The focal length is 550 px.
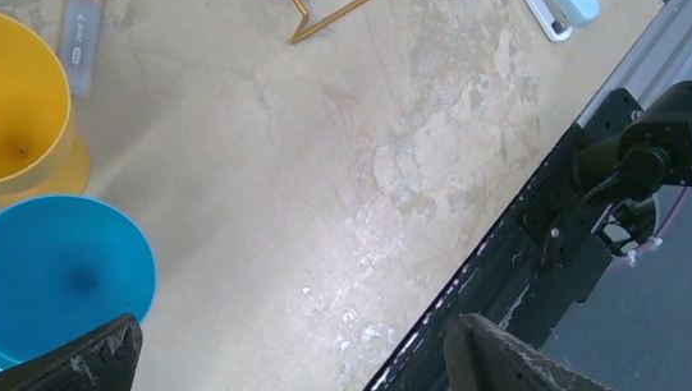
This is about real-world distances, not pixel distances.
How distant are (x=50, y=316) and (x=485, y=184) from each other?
15.28 inches

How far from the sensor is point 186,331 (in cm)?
42.3

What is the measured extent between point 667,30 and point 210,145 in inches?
20.97

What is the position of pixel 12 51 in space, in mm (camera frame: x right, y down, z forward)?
(-171, -73, 280)

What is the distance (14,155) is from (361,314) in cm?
29.1

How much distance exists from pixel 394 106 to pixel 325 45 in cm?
8.2

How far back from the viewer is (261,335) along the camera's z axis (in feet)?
1.455

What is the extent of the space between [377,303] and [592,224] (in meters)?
0.246

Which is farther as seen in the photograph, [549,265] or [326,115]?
[549,265]

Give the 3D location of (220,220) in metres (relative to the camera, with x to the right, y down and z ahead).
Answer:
(-0.102, 0.021, 0.443)

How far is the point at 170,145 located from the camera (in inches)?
17.21

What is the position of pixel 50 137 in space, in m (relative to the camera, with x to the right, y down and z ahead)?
(-0.181, -0.035, 0.333)

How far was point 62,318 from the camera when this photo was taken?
327 millimetres

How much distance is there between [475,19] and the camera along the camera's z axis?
1.816 ft

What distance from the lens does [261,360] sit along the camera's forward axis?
440 mm

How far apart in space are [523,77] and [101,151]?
40.4cm

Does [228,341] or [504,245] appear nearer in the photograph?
[228,341]

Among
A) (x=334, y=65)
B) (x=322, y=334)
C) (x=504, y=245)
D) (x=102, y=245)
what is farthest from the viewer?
(x=504, y=245)

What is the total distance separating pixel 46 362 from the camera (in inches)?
4.05

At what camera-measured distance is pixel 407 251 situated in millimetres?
499

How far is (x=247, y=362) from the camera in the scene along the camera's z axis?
436mm

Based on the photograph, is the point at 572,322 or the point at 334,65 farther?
the point at 572,322

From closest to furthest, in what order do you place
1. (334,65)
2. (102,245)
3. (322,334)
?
1. (102,245)
2. (322,334)
3. (334,65)
